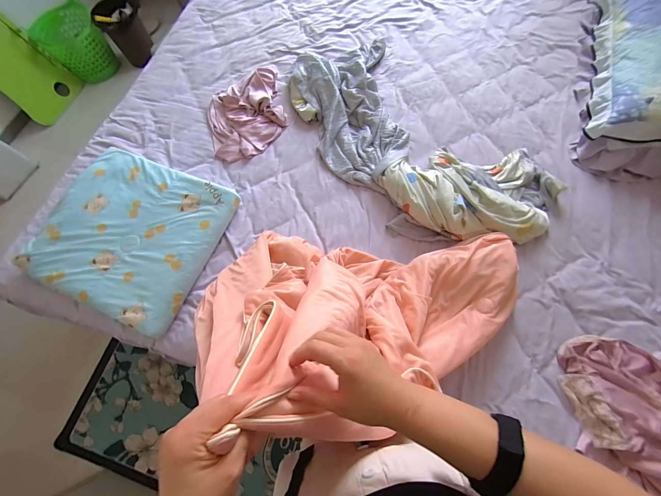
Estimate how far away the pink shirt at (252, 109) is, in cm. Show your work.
Opposite edges: (240, 79), (256, 155)
Physical size ≈ 28.6 cm
Size in pixels = √((256 − 240)² + (155 − 79)²) = 78 px
Focal length ≈ 280 px
Depth = focal length × physical size / size in pixels = 280 × 28.6 / 78 = 102.7 cm
